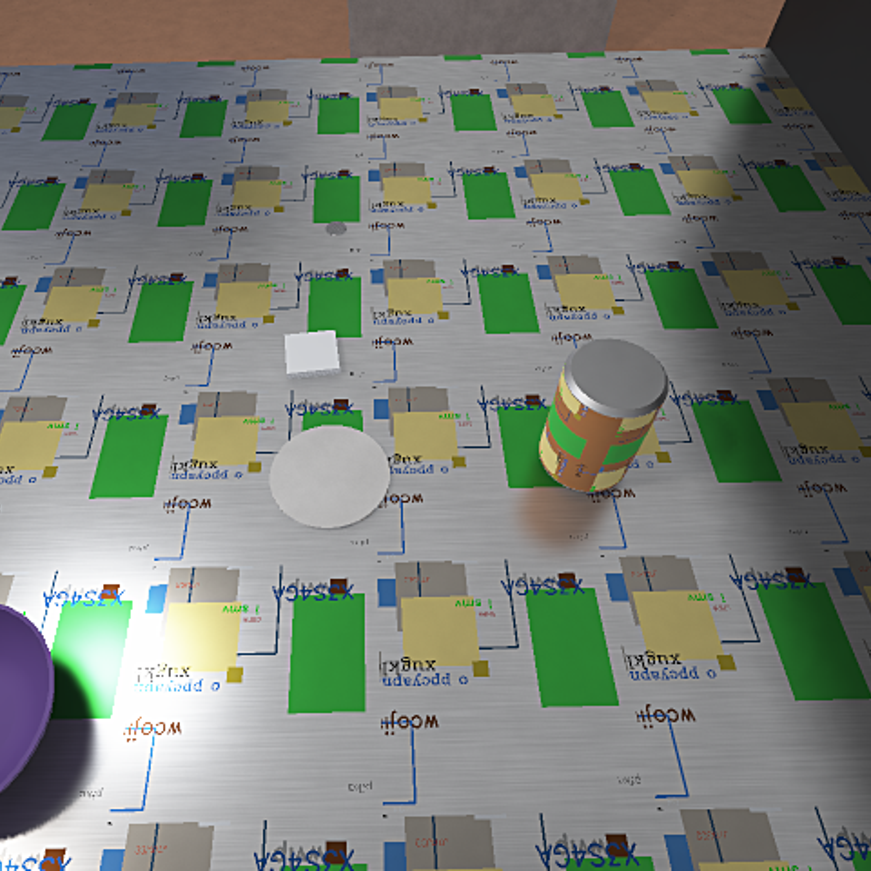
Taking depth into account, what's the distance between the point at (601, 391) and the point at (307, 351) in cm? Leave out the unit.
27.9
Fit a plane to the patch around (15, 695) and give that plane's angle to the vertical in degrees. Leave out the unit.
84
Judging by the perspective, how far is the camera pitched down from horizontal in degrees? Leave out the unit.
55
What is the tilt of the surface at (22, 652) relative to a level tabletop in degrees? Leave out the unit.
50
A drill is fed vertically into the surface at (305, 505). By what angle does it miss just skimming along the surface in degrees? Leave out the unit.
90
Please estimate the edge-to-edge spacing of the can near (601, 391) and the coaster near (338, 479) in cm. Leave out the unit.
12.6
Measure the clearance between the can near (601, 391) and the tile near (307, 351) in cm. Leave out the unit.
19.1
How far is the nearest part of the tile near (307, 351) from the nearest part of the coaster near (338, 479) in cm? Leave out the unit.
6.0
